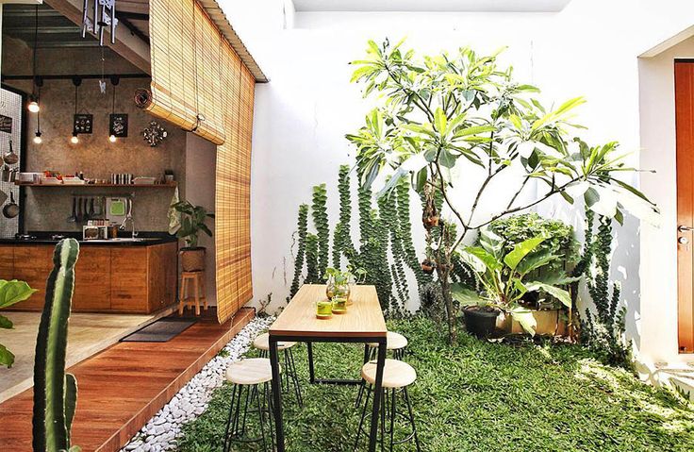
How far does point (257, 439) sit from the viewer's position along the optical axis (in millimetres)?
2330

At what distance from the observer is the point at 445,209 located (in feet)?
17.4

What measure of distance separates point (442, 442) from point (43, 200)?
5.83 m

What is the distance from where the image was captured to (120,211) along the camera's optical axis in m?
5.62

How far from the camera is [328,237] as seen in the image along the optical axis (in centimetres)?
537

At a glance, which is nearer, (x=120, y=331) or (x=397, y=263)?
(x=120, y=331)

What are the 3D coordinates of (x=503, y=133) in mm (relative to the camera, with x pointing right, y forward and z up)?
(1241, 3361, 735)

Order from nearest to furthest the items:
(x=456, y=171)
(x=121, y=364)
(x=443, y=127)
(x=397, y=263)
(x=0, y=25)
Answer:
1. (x=0, y=25)
2. (x=443, y=127)
3. (x=121, y=364)
4. (x=456, y=171)
5. (x=397, y=263)

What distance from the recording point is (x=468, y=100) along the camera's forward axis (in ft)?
10.7

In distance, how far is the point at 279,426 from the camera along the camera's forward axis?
2154 millimetres

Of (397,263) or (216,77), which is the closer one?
(216,77)

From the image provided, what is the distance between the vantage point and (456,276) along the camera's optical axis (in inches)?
204

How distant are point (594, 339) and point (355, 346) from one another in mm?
2306

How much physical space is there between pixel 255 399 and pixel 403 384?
125 cm

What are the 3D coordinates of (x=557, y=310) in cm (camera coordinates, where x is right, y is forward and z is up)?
(226, 454, -91)

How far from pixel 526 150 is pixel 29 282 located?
17.5 ft

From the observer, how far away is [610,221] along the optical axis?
390 centimetres

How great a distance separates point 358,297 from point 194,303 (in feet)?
9.84

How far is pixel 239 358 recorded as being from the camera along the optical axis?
154 inches

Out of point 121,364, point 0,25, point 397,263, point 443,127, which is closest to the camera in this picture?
point 0,25

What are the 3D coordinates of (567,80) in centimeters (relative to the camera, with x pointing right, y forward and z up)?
(241, 462, 159)

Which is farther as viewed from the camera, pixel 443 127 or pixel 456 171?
pixel 456 171

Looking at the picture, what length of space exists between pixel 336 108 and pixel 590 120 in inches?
112
